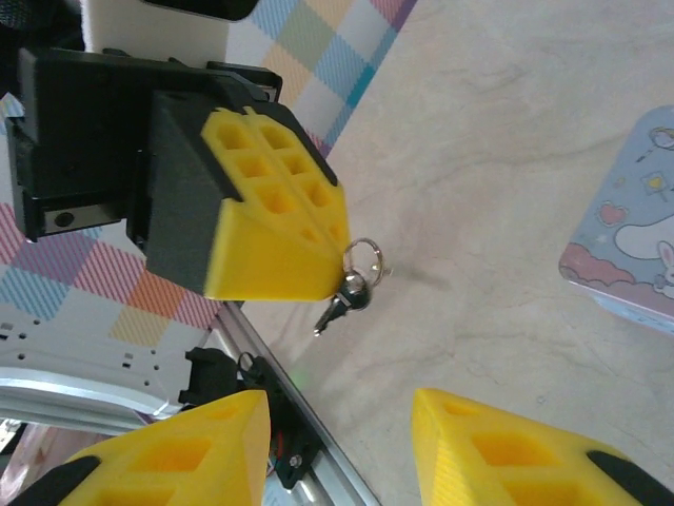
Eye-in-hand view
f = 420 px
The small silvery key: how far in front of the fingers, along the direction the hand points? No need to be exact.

Estimated 4 centimeters.

